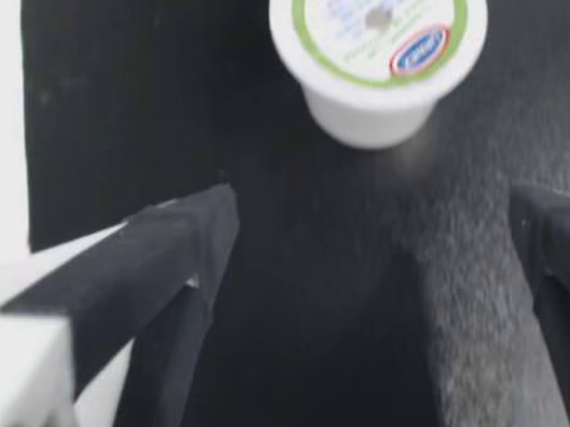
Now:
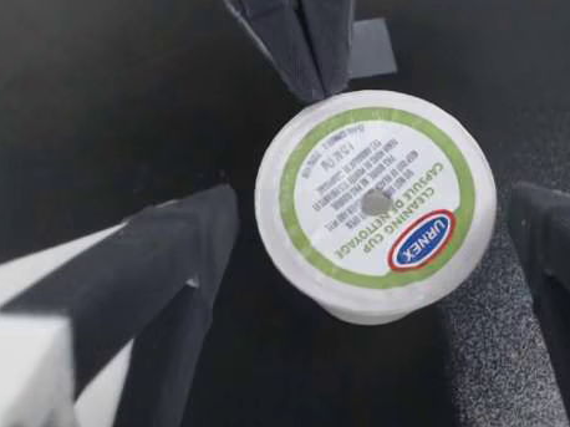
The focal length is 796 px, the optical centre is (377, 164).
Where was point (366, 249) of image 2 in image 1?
[369, 57]
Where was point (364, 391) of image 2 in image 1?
[365, 203]
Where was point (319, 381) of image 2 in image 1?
[324, 194]
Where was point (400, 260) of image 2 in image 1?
[399, 67]
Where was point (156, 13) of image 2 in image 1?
out of view
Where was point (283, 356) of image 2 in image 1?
[292, 172]
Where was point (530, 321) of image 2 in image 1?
[517, 147]
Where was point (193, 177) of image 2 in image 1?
[210, 15]
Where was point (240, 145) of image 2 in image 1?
out of view
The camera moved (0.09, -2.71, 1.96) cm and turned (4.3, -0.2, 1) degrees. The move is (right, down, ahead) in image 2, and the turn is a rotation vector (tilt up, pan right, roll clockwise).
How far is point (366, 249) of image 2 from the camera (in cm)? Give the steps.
In image 1: (369, 57)
Lens distortion: small
Without the rotation = (369, 57) rotated by (-4.3, 0.2, -1) degrees = (370, 117)
Disparity in y = 117 - 249 = -132 px
Pixels from centre = 117 - 164 = -47 px
Depth = (focal length * move down - pixels from centre * move ahead) / disparity = (796 * (-2.71) - (-47) * 1.96) / (-132) = (-2157.16 - (-92.12)) / (-132) = -2065.04 / (-132) = 15.6 cm
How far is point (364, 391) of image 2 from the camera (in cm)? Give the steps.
In image 1: (365, 203)
Lens distortion: small
Without the rotation = (365, 203) rotated by (-4.3, 0.2, -1) degrees = (369, 263)
Disparity in y = 263 - 391 = -128 px
Pixels from centre = 263 - 164 = 99 px
Depth = (focal length * move down - pixels from centre * move ahead) / disparity = (796 * (-2.71) - 99 * 1.96) / (-128) = (-2157.16 - 194.04) / (-128) = -2351.2 / (-128) = 18.4 cm
